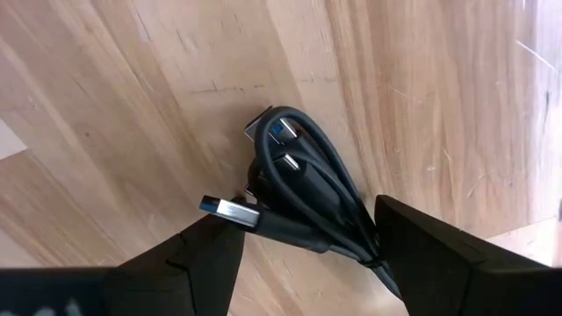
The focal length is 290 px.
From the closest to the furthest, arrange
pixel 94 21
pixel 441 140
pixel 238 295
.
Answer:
pixel 94 21 → pixel 441 140 → pixel 238 295

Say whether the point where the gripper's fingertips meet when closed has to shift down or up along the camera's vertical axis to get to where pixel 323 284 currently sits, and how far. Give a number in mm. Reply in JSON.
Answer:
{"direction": "down", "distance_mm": 39}

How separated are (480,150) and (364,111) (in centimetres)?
4.8

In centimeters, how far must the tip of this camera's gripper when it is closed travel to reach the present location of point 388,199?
2.7

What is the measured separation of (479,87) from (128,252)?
0.14 metres

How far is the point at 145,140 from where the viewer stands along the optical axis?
0.294 feet

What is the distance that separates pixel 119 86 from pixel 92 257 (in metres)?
0.07

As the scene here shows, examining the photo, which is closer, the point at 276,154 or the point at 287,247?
the point at 276,154

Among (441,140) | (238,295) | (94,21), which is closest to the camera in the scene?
(94,21)

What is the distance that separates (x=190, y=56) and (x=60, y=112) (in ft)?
0.14

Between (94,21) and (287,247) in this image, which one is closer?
(94,21)

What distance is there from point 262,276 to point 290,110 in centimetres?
7.6

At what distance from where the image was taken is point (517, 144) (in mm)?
103

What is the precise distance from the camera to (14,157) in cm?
8.6

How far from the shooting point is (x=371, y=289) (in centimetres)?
13.3

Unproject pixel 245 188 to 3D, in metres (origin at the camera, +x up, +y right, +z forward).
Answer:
(-0.011, -0.014, 0.099)

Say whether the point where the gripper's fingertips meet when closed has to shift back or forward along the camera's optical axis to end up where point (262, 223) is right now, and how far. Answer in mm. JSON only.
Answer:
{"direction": "back", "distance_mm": 25}

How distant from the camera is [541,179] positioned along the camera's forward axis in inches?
4.40

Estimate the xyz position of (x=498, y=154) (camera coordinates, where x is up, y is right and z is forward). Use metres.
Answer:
(0.001, 0.078, 0.104)

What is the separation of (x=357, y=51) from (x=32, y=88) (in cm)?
9.3

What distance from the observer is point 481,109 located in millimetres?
95

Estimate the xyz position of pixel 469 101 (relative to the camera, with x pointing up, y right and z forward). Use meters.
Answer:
(0.019, 0.060, 0.093)

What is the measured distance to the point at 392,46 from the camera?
0.273 feet

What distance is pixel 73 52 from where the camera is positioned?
7.6cm

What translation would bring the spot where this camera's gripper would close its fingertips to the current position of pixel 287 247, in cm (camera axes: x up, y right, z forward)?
(-1.8, -1.0, 0.7)

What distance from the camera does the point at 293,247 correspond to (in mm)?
116

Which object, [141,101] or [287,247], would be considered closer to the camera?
[141,101]
